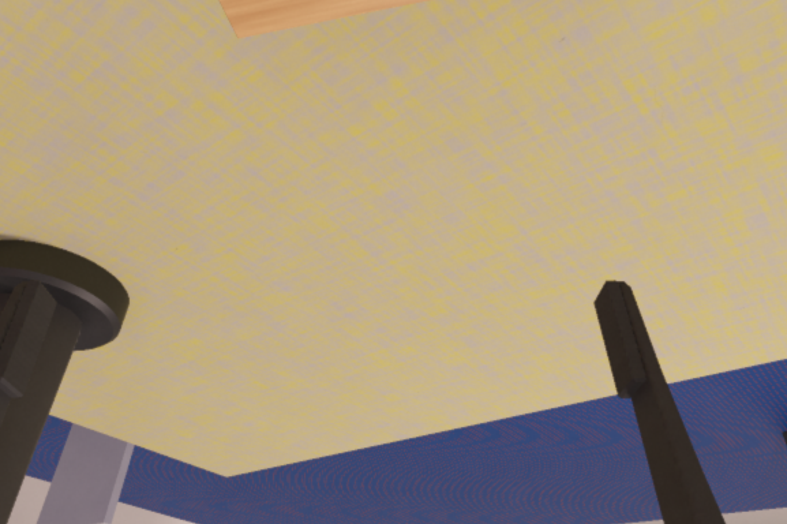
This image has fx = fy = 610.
- From the wrist camera view, is the point at [154, 101] on the gripper's left side? Yes or no?
- yes
- Teleop check — nudging the hand 5.6 centimetres forward, would it still be short of the point at [11, 75]? Yes or no?
- yes
- side-to-side offset of the point at [11, 208] from fingertips
Reply in plain English.
- Lining my fingers up with the point at [11, 208] takes a sideways move of 16 centimetres left.
- Find the left/right offset of the point at [11, 75] relative to the tips of the gripper. Reply in plain English.
- In the left-right direction, the point at [11, 75] is displaced from the claw by 13 centimetres left.
- How far off is the point at [11, 208] from whoever took this picture? Reply in plain English.
- From the viewpoint of this photo, the point at [11, 208] is 30 centimetres away.
